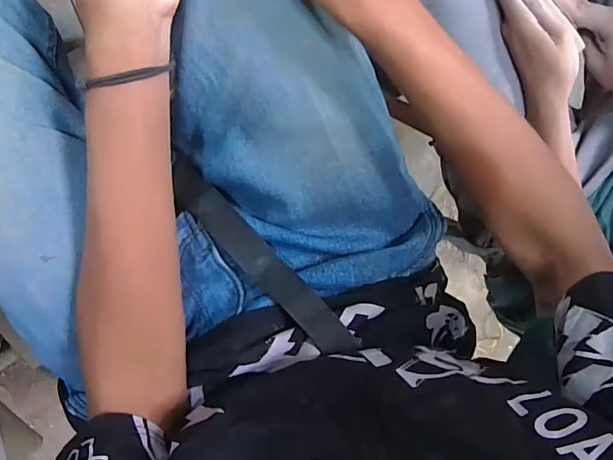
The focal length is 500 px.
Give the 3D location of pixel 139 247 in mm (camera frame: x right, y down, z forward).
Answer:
(-95, 11, 276)

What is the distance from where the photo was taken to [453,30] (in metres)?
0.404

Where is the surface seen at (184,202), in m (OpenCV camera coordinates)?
(-0.093, -0.020, 0.373)

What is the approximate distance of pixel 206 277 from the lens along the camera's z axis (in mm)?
351

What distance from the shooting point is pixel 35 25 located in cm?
26.8

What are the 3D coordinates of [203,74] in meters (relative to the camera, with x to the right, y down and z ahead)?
(-0.068, -0.102, 0.315)

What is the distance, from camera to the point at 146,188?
0.269 m

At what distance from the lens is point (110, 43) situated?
0.728ft

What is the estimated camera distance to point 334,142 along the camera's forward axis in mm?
319

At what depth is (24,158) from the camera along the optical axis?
10.15 inches

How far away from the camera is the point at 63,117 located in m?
0.285

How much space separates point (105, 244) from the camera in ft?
0.876
